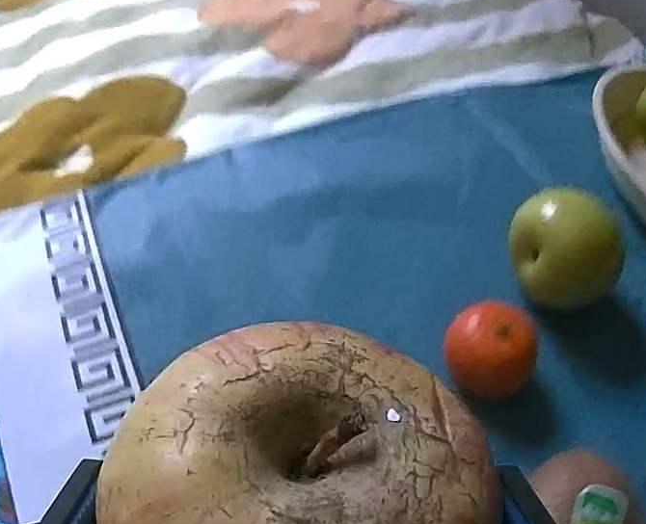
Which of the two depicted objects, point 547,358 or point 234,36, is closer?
point 547,358

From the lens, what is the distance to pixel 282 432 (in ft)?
0.294

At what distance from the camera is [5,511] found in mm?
184

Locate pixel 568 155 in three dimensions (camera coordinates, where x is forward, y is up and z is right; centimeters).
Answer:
(33.4, 6.6, 14.8)

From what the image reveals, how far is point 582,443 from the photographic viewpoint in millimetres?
218

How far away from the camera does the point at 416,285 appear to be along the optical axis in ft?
0.869

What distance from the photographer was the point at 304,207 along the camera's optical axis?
0.292 meters

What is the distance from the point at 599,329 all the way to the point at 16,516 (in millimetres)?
260

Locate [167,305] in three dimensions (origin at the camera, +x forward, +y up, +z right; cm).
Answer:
(25.0, -1.8, -6.7)

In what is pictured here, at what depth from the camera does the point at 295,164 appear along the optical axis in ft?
1.025

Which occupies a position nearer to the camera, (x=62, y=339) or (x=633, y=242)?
(x=62, y=339)

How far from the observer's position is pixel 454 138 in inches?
13.17

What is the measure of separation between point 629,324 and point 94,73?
63.4cm

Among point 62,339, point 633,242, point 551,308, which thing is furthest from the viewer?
point 633,242

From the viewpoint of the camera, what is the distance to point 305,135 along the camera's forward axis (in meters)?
0.330

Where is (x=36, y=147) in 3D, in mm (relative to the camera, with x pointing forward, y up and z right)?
(591, 131, -312)

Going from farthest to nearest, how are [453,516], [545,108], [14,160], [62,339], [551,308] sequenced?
[14,160] > [545,108] > [551,308] > [62,339] > [453,516]

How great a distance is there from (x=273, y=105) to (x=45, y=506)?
548 mm

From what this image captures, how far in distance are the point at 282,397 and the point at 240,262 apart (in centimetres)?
18.0

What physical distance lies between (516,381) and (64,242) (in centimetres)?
21.5

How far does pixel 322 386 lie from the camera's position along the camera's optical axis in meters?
0.094

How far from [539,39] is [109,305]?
748mm

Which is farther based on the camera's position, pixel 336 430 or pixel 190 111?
pixel 190 111
